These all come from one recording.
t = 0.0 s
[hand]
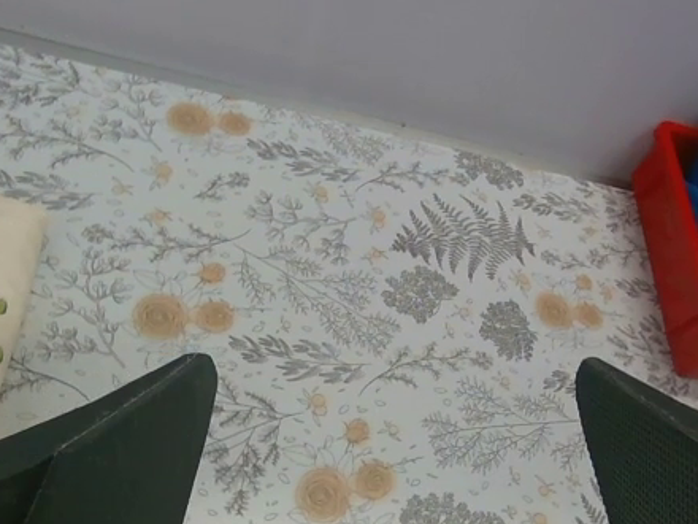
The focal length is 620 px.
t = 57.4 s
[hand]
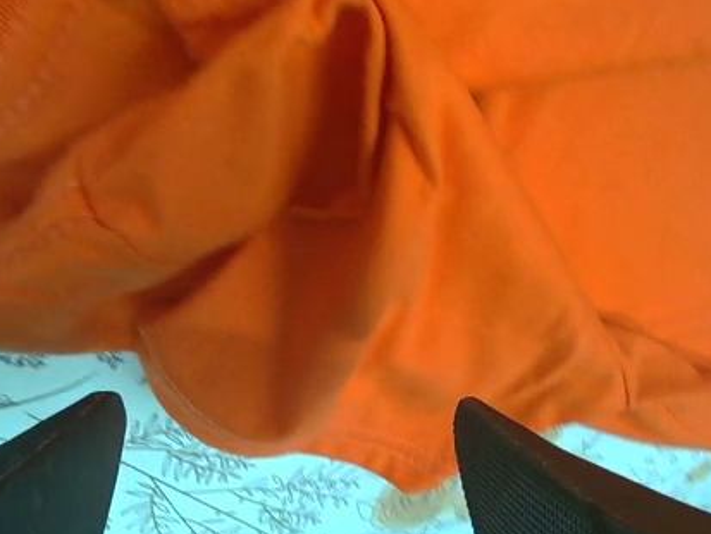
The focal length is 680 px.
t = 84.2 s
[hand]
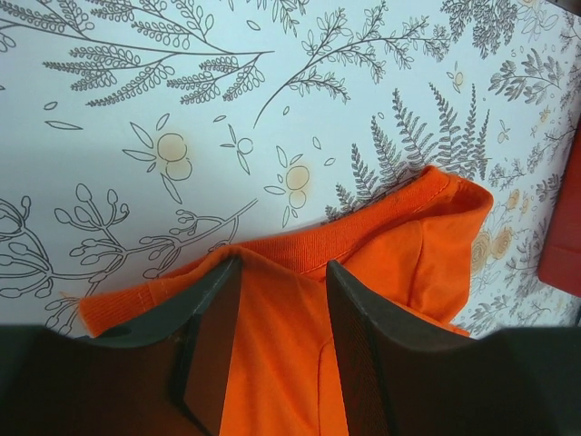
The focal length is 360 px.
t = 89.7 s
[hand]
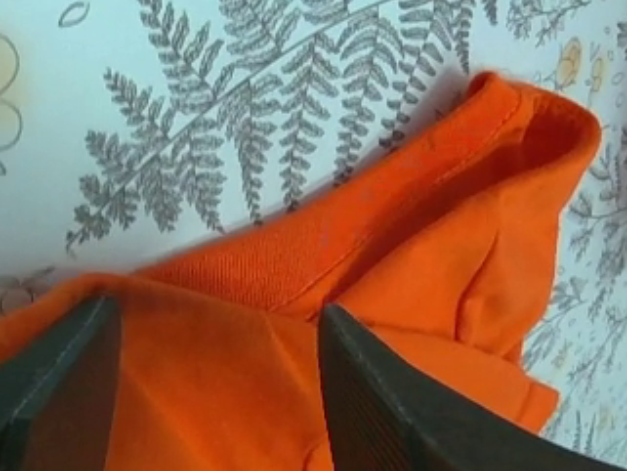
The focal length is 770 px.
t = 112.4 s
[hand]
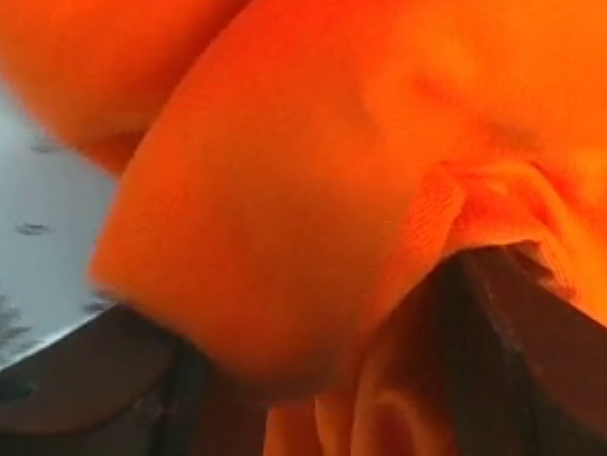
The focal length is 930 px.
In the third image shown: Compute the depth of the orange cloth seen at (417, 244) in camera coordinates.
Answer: 7.7 in
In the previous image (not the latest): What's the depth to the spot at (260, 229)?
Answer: 7.0 in
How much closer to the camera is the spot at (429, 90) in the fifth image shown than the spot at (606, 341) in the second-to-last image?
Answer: 11.6 in
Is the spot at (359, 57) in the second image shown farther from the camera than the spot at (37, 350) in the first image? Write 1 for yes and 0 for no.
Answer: 0
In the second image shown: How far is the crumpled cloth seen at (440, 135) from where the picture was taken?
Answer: 5.4 in
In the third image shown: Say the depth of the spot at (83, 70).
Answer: 4.1 in
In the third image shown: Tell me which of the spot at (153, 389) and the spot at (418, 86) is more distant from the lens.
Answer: the spot at (418, 86)
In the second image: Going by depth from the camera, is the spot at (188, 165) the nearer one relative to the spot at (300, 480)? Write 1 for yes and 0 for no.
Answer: 1
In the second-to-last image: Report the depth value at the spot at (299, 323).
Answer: 7.1 in
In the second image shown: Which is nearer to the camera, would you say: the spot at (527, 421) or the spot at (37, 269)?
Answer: the spot at (37, 269)
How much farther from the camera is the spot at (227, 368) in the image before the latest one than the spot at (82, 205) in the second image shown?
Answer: 2.0 in
